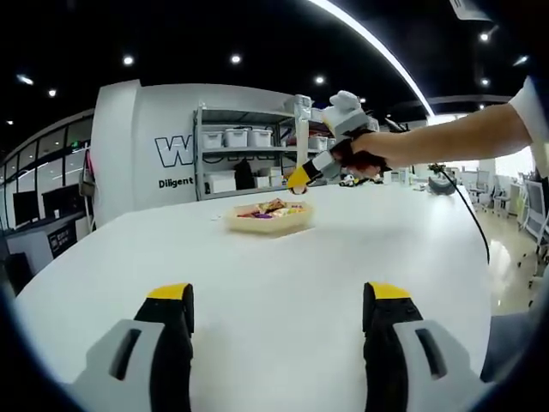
> How far is the point at column 262, row 156 from where the picture was taken?
[A] 0.84 m
[B] 1.29 m
[C] 2.98 m
[D] 1.96 m
[C] 2.98 m
> Please estimate how far the point at column 165, row 229 lies from the point at column 307, row 88.
[A] 5.97 m
[B] 4.00 m
[C] 2.68 m
[D] 8.92 m
[B] 4.00 m
> Tell me how far into the scene the point at column 184, row 221 sits, measured from the camera.
[A] 0.50 m
[B] 0.31 m
[C] 0.20 m
[A] 0.50 m
